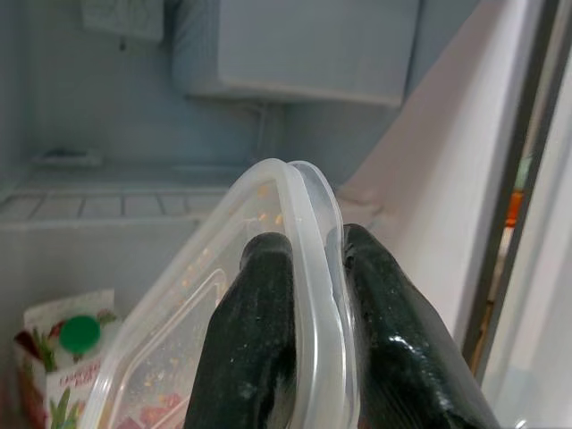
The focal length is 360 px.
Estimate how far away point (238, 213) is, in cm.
13.9
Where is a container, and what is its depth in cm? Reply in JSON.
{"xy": [144, 383], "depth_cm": 18.3}
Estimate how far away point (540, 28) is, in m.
0.238
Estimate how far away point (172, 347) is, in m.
0.167
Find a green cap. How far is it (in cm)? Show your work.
Position in the image: (80, 334)
Edge pixels: (79, 315), (79, 353)
Size in pixels = 353 - 315 = 38 px
Real size ≈ 2.9 cm
Distance from the camera = focal length × real size / size in pixels = 360 × 2.9 / 38 = 27.5 cm
